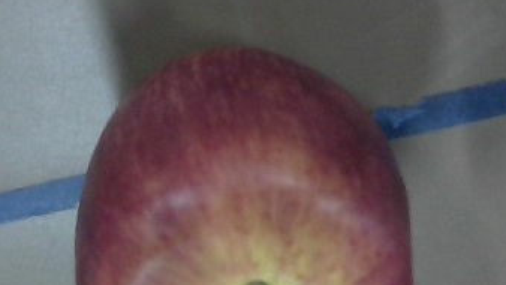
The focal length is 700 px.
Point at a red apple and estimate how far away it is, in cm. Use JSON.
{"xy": [244, 273], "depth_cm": 12.6}
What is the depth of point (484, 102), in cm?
17.4
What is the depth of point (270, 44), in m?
0.174
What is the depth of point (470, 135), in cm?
17.8
